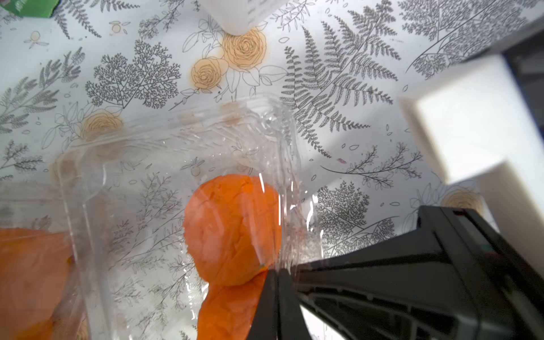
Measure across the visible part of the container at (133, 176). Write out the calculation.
True span ≈ 20.3 cm
Edge pixels: (74, 248), (299, 202)
Apparent span = √((299 - 74)² + (248 - 202)²) = 230 px
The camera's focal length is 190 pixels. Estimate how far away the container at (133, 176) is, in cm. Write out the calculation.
Depth = focal length · true span / apparent span = 190 · 20.3 / 230 = 16.8 cm
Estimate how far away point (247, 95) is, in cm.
17.0
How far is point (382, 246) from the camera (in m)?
0.10
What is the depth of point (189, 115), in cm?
17.0
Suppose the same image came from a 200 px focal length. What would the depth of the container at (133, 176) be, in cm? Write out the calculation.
Depth = focal length · true span / apparent span = 200 · 20.3 / 230 = 17.7 cm
